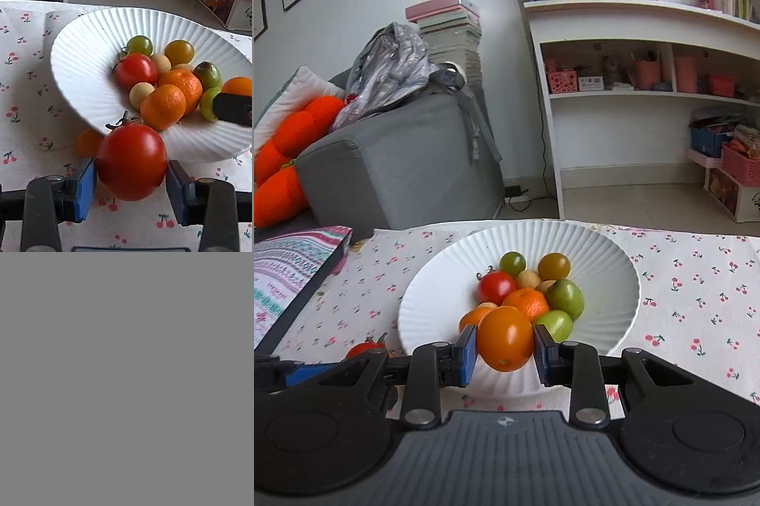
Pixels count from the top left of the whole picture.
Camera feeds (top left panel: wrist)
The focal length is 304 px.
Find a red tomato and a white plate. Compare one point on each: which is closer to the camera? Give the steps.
Red tomato: pixel (132, 162), depth ≈ 14.0 cm
White plate: pixel (83, 62), depth ≈ 27.8 cm
Compare the depths: 14.0 < 27.8
Answer: red tomato
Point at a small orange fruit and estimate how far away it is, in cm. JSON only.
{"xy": [87, 142], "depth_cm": 22.5}
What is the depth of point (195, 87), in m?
0.268
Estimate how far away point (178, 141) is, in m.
0.233
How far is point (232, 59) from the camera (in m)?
0.328
